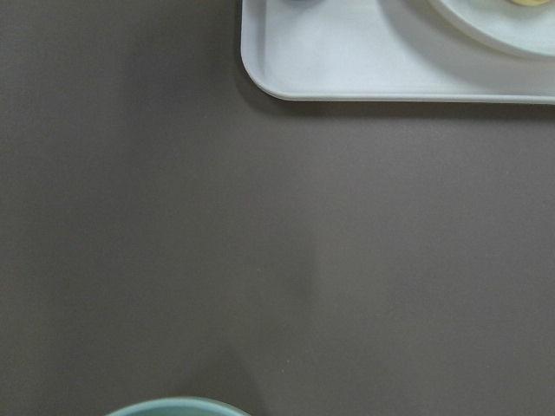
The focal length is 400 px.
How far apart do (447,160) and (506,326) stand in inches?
4.22

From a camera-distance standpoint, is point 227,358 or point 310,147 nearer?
point 227,358

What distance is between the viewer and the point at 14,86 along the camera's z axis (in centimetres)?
26.9

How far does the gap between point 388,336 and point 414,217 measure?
75 millimetres

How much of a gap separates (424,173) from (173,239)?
0.165 m

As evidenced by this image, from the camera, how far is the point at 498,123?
0.868 ft

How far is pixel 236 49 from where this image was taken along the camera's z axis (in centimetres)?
27.4

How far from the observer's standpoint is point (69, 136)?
26.3cm

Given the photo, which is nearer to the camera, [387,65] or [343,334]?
[343,334]

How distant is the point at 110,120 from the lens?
0.265 m

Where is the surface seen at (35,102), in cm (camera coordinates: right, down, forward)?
(-16.3, -7.0, 26.7)

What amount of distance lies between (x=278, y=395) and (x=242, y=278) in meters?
0.070

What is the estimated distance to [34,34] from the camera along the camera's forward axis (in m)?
0.277

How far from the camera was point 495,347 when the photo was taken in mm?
238

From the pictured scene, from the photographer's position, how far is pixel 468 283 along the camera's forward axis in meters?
0.245

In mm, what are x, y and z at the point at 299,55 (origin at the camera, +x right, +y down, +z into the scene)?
(14, -103, 271)

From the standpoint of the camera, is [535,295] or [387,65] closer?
[535,295]

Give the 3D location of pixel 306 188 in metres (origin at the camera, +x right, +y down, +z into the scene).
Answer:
(0.018, -0.012, 0.256)

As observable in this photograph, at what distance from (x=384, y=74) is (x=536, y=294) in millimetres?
168

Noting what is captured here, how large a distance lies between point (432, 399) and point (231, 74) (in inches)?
9.36

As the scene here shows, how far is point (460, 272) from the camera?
246 millimetres
